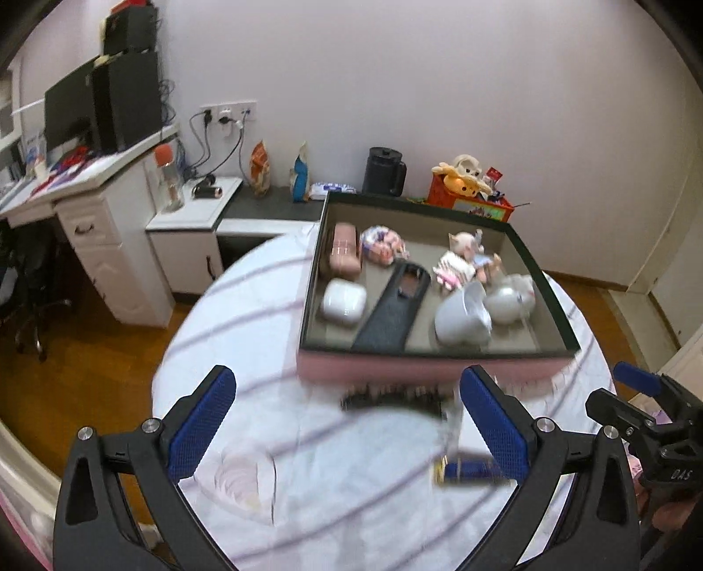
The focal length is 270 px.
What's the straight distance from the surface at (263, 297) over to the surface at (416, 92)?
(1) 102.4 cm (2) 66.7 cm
(1)
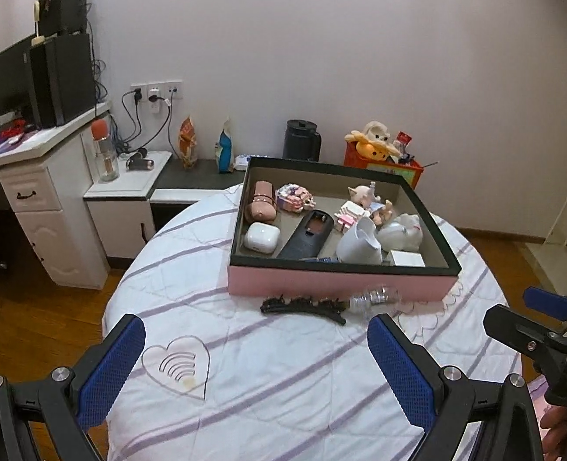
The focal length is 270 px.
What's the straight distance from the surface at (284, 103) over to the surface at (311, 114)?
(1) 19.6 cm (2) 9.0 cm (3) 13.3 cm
(3)
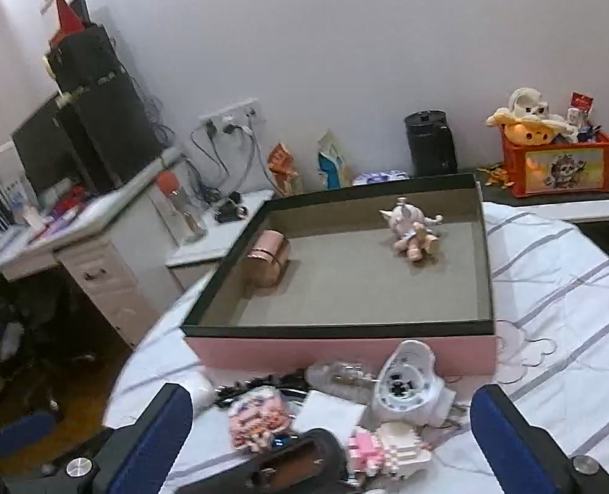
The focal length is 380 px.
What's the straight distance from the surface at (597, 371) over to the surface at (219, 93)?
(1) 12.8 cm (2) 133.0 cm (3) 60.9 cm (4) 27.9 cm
(2)
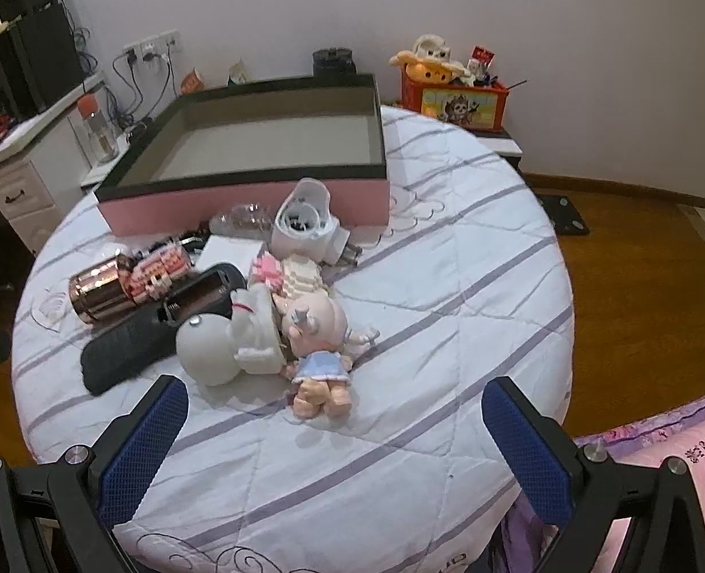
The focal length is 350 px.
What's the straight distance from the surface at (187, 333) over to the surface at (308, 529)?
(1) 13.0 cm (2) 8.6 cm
(1)
